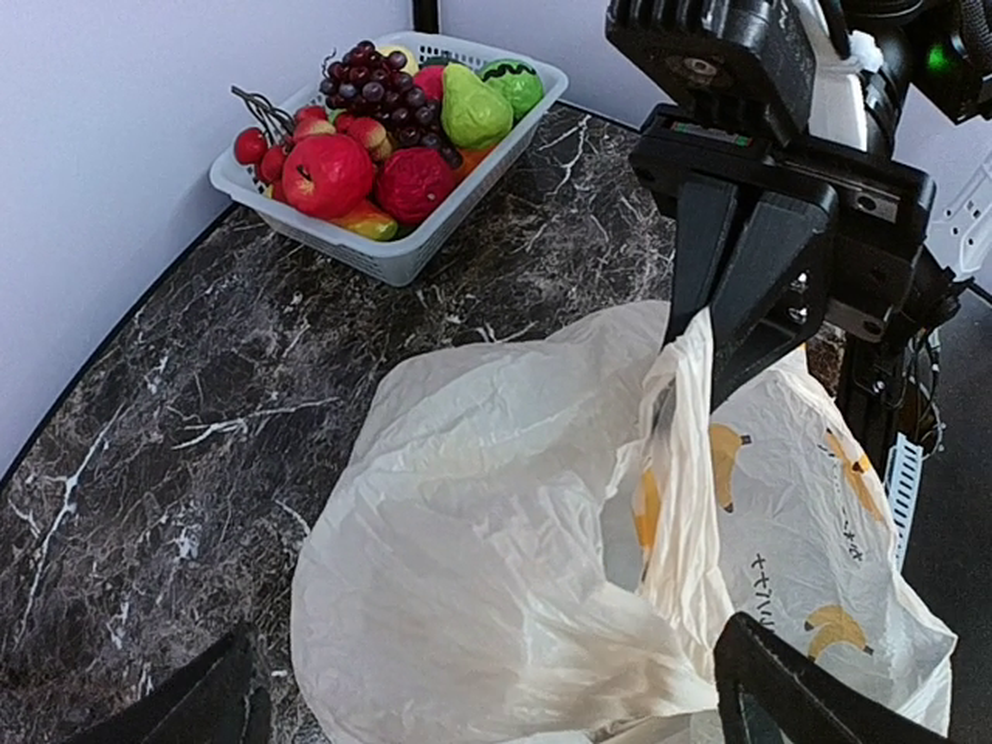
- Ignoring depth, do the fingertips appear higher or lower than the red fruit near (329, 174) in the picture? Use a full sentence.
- The fingertips are lower in the picture.
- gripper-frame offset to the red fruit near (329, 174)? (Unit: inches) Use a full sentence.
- Using the gripper's own axes, the move from the fingertips to the red fruit near (329, 174) is 4.9 inches left, 2.9 inches up and 14.0 inches forward.
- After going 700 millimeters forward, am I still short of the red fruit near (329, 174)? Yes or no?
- no
